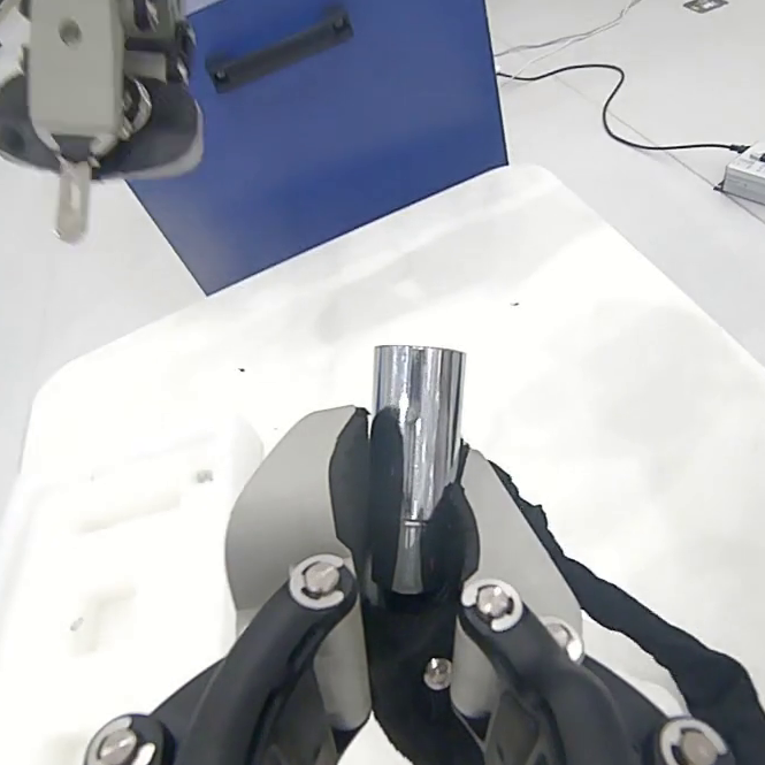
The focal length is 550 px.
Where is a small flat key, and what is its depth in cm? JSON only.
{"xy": [73, 206], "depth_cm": 14.2}
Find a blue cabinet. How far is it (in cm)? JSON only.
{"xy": [333, 76], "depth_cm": 53.4}
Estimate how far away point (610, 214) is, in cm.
146.9
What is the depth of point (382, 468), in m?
0.11
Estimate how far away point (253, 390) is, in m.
0.49
